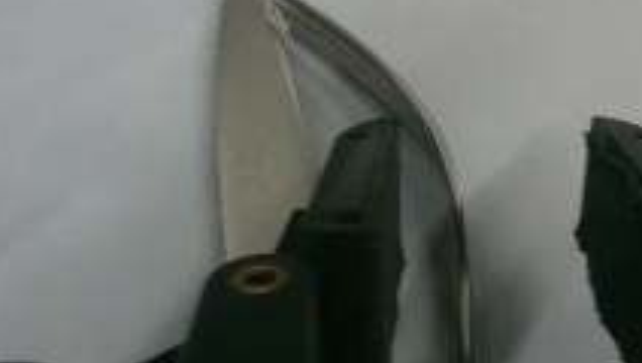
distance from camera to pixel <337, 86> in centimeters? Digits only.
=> 13.4
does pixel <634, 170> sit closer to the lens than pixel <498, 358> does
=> yes
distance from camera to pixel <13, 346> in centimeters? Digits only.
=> 12.1
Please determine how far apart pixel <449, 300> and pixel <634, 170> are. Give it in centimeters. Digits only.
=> 4.8
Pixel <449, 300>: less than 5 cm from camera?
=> no
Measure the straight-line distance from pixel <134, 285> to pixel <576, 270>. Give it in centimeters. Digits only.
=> 8.0
